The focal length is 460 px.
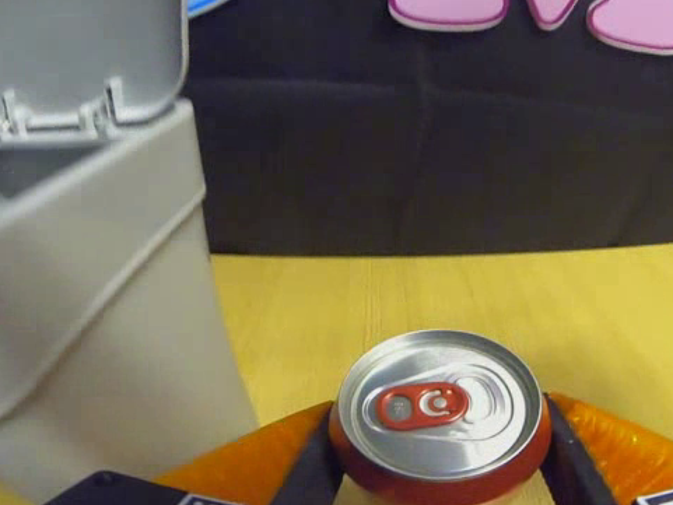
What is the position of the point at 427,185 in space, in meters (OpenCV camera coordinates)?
(0.105, -0.089, 0.508)

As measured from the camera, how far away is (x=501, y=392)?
0.111m

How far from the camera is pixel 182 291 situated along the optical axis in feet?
0.730

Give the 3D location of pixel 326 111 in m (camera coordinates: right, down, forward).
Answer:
(-0.014, -0.165, 0.445)

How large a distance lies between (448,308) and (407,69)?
0.305m

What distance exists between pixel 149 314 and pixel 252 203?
36.2 cm

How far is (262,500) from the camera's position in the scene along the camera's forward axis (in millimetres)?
90

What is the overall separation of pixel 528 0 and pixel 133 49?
1.191ft

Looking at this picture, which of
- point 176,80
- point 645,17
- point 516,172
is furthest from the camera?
point 516,172

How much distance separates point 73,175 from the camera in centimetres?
12.9

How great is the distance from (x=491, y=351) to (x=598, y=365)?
366 millimetres

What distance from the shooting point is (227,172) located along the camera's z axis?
50.2 centimetres

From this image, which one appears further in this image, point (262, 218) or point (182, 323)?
point (262, 218)

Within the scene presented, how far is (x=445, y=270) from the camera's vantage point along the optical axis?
1.883ft

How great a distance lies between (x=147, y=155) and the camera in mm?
176

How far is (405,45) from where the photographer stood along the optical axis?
0.389 meters

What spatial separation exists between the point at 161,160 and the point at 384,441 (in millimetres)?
156

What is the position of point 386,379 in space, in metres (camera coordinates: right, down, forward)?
(0.012, 0.040, 0.119)

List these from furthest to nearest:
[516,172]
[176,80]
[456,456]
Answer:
[516,172]
[176,80]
[456,456]

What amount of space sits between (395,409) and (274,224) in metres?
0.462

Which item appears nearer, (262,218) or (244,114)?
(244,114)

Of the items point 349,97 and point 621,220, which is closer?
point 349,97

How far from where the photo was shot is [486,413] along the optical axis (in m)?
0.108
